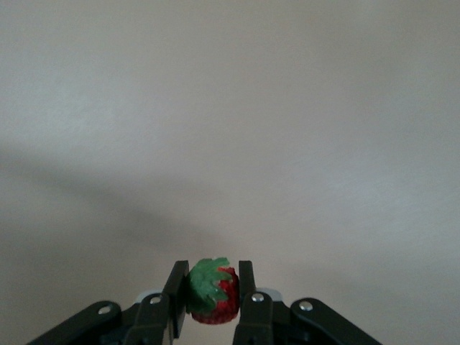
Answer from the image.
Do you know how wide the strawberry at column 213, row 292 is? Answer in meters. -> 0.026 meters
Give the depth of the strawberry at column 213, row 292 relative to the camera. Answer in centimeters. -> 12.5 centimeters
